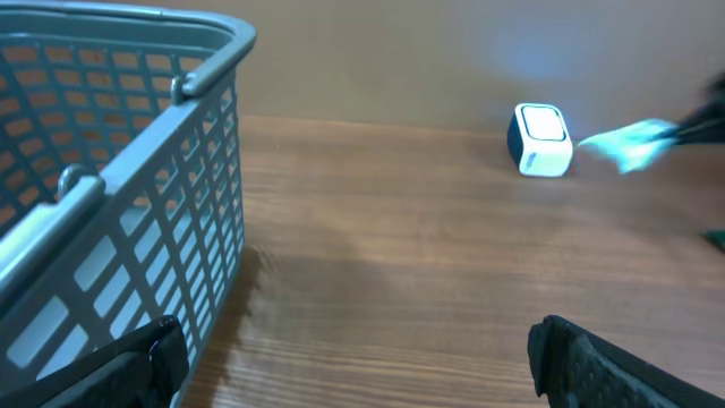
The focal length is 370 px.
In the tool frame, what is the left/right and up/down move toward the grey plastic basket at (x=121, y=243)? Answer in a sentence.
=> It's 12.9 cm left and 3.2 cm down.
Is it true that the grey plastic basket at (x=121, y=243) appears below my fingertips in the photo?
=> No.
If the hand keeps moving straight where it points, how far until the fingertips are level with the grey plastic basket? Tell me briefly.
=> Looks like 9.6 cm.
